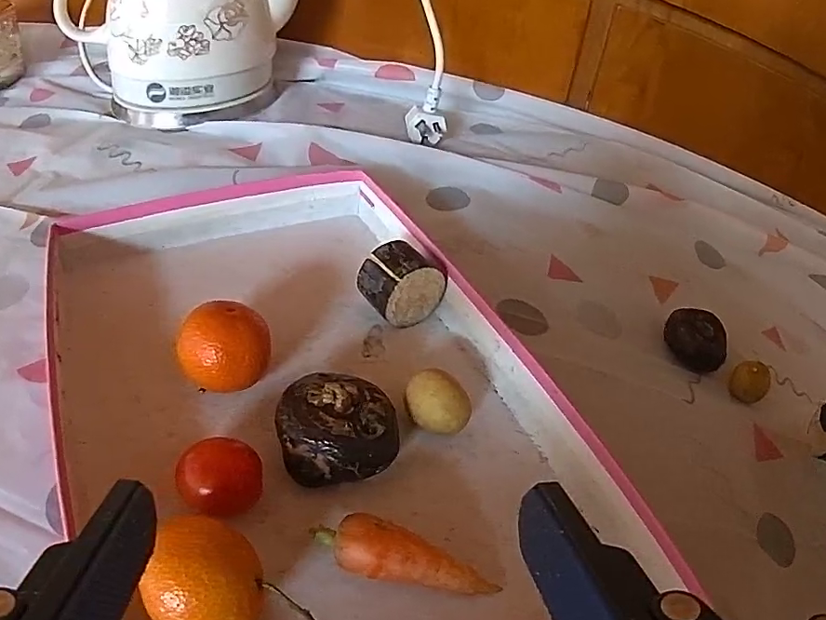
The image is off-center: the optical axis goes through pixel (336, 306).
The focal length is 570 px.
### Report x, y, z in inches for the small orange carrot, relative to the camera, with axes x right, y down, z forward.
(0.5, 2.7, 6.8)

